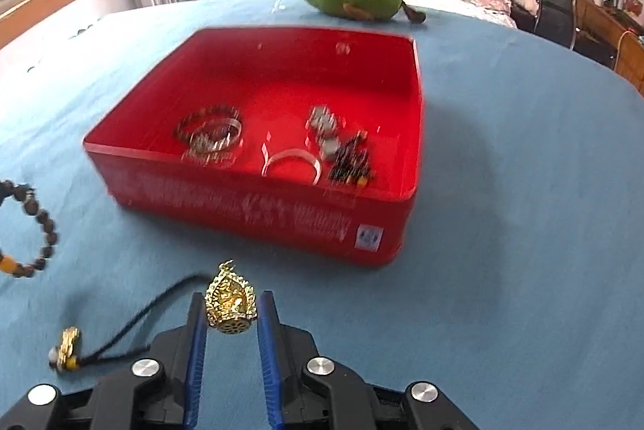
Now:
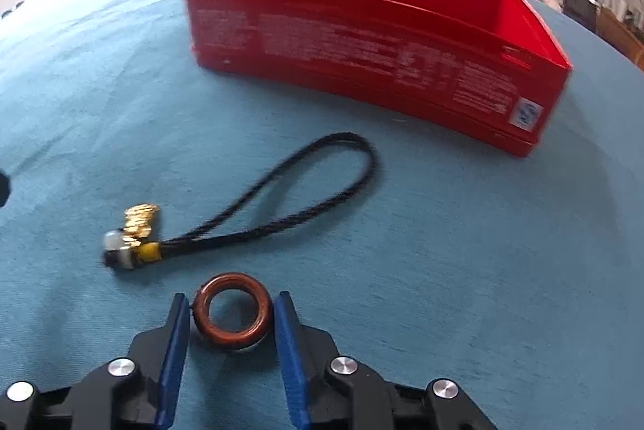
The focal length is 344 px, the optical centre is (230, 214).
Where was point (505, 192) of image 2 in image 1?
[342, 310]
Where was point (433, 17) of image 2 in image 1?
[255, 175]
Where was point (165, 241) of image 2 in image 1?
[81, 357]
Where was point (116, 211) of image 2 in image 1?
[57, 332]
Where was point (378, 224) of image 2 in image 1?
[212, 349]
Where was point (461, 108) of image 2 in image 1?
[306, 237]
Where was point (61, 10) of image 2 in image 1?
[27, 113]
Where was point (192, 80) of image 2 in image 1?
[107, 219]
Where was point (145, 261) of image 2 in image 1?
[70, 369]
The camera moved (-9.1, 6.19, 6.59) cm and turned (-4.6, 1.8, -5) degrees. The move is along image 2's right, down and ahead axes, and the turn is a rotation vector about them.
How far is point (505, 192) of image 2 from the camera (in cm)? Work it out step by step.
Match in image 1: (342, 310)
Lens distortion: too large to triangulate
Depth ≈ 14.3 cm
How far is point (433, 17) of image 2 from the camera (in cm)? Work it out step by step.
Match in image 1: (255, 175)
Lens distortion: too large to triangulate
Depth ≈ 12.9 cm
